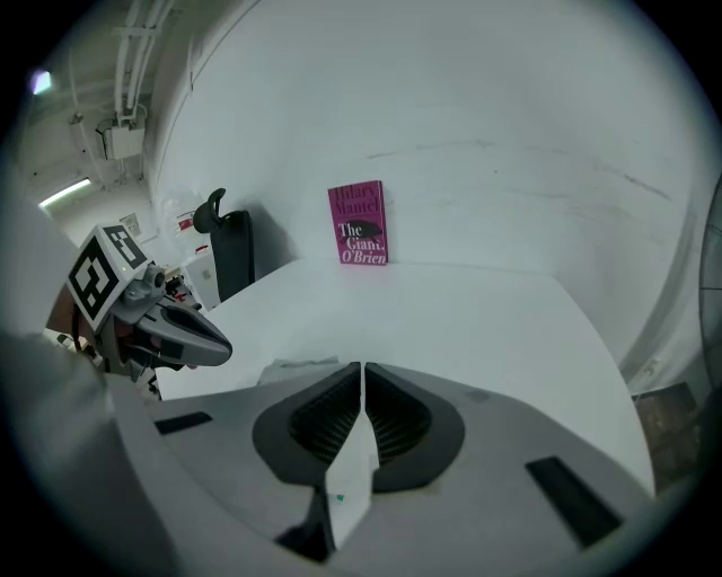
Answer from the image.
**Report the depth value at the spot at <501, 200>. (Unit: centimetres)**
31.7 centimetres

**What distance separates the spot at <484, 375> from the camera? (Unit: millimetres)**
179 millimetres

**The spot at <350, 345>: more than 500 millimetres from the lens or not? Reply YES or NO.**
NO

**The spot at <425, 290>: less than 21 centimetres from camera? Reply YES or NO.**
NO

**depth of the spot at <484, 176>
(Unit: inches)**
12.2 inches

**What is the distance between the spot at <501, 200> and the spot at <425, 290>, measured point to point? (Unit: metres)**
0.291 metres

